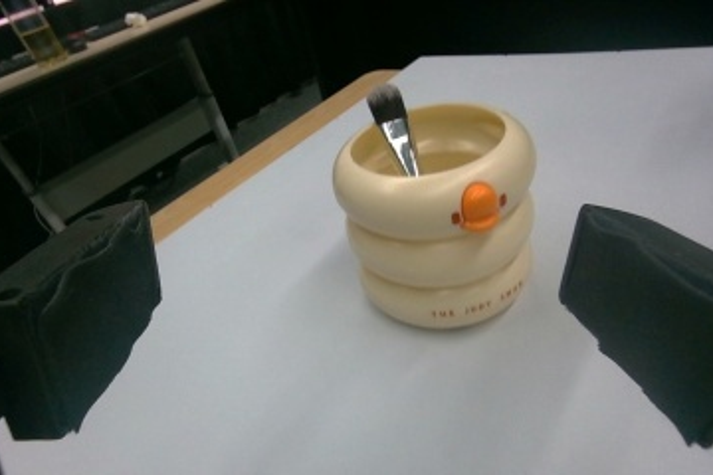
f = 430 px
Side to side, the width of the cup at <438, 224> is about 4 in.
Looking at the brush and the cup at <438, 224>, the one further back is the brush.
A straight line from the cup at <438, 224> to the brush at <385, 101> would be 4 in long.
